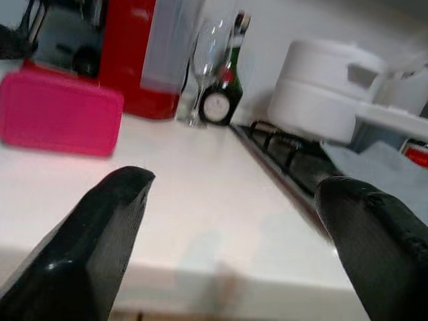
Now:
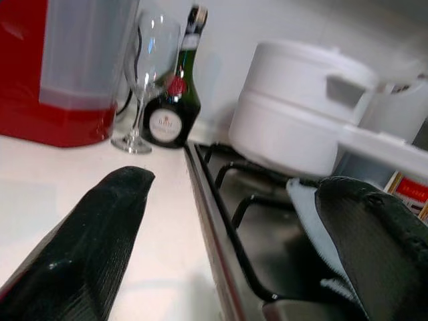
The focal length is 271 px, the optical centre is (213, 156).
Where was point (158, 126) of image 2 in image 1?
[211, 108]
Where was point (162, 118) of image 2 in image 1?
[215, 101]
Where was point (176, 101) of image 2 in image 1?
[224, 88]
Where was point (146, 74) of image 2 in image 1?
[205, 66]
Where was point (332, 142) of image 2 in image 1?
[352, 115]
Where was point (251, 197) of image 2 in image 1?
[296, 148]
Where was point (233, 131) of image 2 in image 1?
[272, 110]
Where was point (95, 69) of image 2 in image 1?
[175, 62]
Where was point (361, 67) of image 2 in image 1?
[374, 57]
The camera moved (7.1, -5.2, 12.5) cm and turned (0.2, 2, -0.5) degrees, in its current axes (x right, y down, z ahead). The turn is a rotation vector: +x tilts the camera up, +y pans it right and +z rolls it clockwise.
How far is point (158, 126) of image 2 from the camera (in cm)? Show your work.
Same point in image 1: (211, 108)
Lens distortion: small
With the camera's turn undone = (211, 108) rotated by (-0.2, -2, 0.5) degrees = (202, 109)
Parallax in x = 202 - 158 = 44 px
Pixels from centre = 202 - 213 = -11 px
Depth = (focal length * move right - pixels from centre * move ahead) / parallax = (271 * 7.1 - (-11) * 12.5) / 44 = (1924.1 - (-137.5)) / 44 = 2061.6 / 44 = 46.9 cm
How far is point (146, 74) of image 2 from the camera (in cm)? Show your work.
Same point in image 1: (205, 66)
Lens distortion: small
With the camera's turn undone = (205, 66) rotated by (-0.2, -2, 0.5) degrees = (196, 67)
Parallax in x = 196 - 146 = 50 px
Pixels from centre = 196 - 213 = -17 px
Depth = (focal length * move right - pixels from centre * move ahead) / parallax = (271 * 7.1 - (-17) * 12.5) / 50 = (1924.1 - (-212.5)) / 50 = 2136.6 / 50 = 42.7 cm
